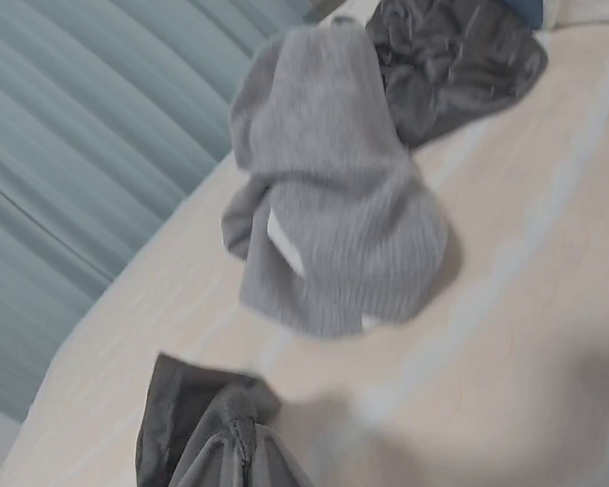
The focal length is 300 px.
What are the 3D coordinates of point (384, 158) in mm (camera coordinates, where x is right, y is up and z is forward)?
(37, 39, 137)

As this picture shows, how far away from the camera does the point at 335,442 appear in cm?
10.9

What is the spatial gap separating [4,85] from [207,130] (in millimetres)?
954

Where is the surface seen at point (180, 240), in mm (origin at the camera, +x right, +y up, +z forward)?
(-245, 8, 564)

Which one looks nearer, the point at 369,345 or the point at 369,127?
the point at 369,345

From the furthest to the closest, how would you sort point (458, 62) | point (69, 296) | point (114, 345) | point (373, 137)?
point (69, 296) → point (114, 345) → point (458, 62) → point (373, 137)

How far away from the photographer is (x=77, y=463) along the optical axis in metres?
0.214

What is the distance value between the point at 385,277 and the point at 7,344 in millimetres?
2107

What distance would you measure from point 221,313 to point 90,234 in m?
1.287

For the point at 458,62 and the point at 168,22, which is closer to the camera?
the point at 458,62

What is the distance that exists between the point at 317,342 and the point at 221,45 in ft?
4.344

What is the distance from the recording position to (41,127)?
92.7 cm

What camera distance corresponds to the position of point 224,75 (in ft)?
3.746

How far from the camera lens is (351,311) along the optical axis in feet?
0.449

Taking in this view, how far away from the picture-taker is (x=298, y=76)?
0.171 meters

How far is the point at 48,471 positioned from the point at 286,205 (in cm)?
48.4

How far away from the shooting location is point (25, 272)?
1.074 meters

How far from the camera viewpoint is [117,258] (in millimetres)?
1235

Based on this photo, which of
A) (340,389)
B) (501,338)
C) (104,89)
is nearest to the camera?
(501,338)

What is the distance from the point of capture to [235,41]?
114.1cm

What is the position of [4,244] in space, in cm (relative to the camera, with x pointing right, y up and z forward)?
(-143.8, 4.1, 99.3)

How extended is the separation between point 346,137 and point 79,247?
146.8 cm

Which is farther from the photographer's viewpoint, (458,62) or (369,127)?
(458,62)
